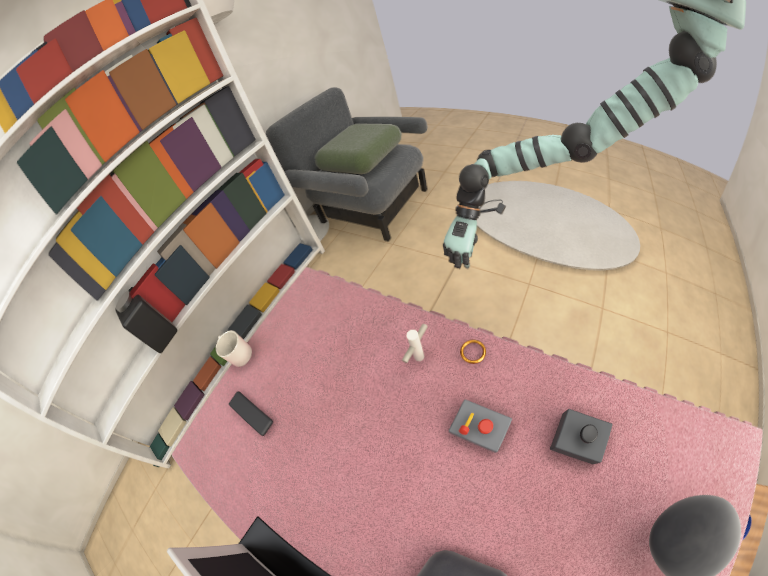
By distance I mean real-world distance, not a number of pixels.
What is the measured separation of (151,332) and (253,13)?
2223mm

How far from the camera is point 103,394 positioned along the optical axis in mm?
1165

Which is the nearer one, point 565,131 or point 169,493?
point 565,131

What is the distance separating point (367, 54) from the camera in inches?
97.87

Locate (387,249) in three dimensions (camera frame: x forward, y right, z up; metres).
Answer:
(2.171, 0.025, 0.277)

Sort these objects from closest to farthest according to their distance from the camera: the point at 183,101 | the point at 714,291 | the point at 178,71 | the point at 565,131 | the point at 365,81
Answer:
1. the point at 565,131
2. the point at 178,71
3. the point at 183,101
4. the point at 714,291
5. the point at 365,81

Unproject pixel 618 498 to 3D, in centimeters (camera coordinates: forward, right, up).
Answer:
(44.0, 55.8, -50.1)

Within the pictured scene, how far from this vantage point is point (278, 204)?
182.9 centimetres

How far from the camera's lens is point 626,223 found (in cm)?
175.6

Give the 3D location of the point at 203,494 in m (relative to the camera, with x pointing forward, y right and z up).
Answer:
(0.662, -0.555, -0.635)

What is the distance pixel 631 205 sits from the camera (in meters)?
1.889

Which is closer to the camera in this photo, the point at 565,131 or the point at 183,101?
the point at 565,131

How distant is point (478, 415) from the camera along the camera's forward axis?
65.0 centimetres

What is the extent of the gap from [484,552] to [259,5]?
9.939 feet

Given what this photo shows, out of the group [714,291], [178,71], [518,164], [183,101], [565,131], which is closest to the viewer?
[565,131]

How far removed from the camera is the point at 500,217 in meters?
2.064

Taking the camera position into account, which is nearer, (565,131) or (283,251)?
(565,131)

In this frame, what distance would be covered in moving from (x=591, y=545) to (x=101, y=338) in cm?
218.3

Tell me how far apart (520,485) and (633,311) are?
1526 millimetres

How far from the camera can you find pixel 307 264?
2.188m

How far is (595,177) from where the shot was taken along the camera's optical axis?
2.172 meters

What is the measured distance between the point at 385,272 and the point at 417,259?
0.773 feet

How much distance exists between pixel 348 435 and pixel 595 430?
604mm
